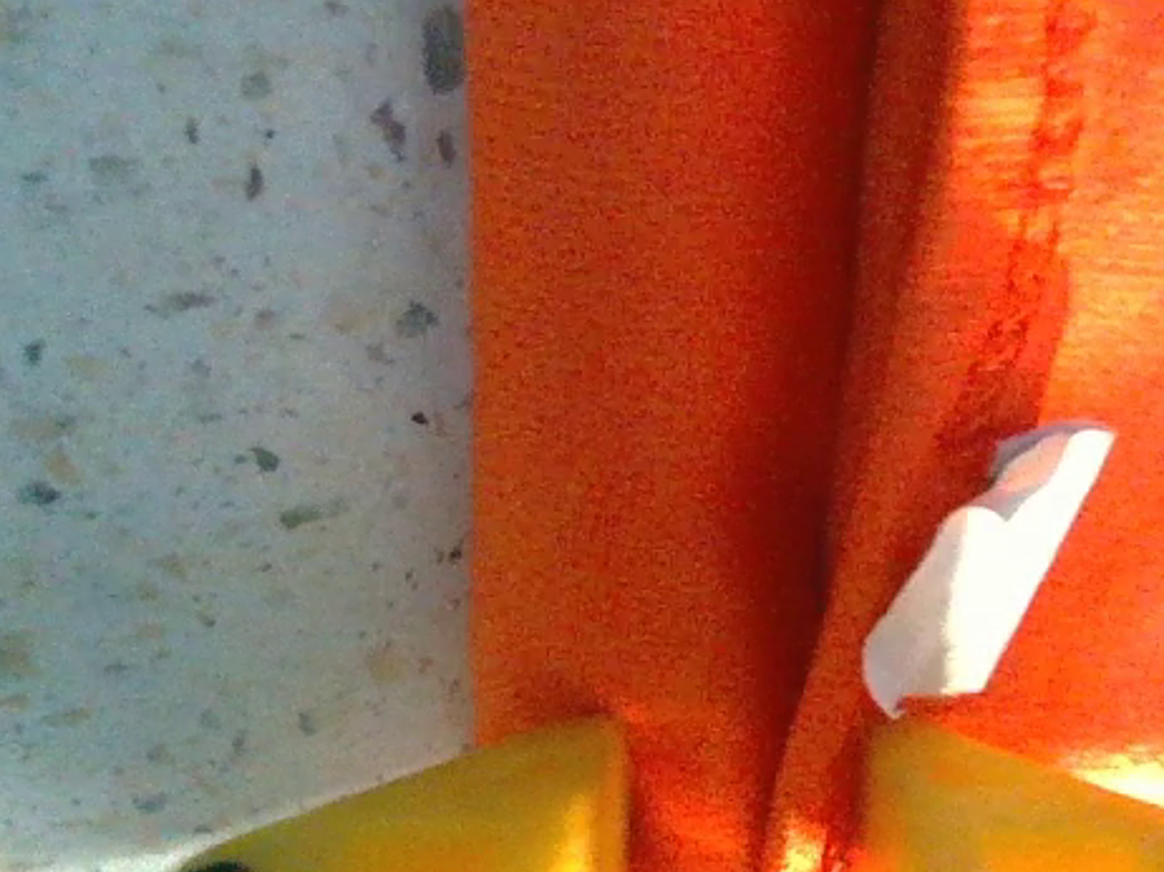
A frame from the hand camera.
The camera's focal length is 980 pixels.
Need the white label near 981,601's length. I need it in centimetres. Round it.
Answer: 3 cm
